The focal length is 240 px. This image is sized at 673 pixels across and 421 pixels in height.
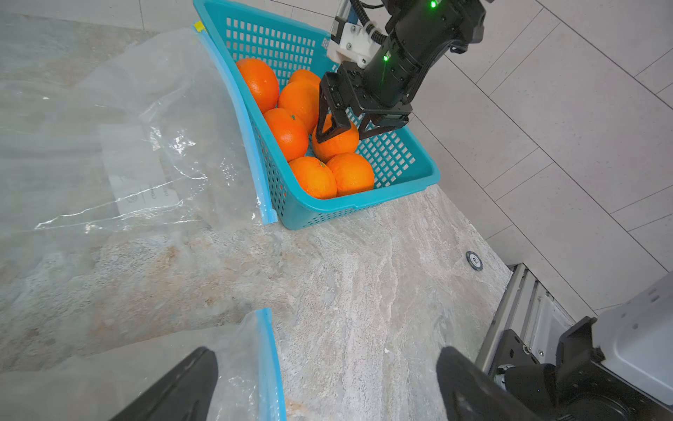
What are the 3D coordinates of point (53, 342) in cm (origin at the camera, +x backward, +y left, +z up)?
(-17.5, 20.7, -8.8)

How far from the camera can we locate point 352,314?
294 millimetres

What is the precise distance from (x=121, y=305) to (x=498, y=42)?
2.231ft

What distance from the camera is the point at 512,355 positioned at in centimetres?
36.0

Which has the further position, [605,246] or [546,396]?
[605,246]

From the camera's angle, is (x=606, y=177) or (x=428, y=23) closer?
(x=428, y=23)

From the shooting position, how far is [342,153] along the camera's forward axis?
0.338 meters

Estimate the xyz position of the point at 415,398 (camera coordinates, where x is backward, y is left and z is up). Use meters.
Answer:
(-0.274, -0.100, -0.199)

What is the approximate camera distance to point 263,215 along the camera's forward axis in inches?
9.01

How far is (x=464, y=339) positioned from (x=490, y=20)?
1.772 feet

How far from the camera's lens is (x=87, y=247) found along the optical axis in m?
0.212

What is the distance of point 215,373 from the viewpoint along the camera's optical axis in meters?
0.094

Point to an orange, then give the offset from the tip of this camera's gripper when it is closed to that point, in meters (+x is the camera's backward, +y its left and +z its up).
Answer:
[336, 143], offset (-0.241, -0.009, 0.147)

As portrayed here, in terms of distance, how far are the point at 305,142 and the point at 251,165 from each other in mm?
136

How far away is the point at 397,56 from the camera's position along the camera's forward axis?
241 millimetres

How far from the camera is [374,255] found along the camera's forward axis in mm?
360

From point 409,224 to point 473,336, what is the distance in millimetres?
190

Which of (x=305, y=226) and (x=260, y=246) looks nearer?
(x=260, y=246)

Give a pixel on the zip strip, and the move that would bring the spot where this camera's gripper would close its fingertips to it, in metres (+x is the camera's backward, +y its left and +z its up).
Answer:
(271, 364), offset (-0.122, 0.054, -0.077)
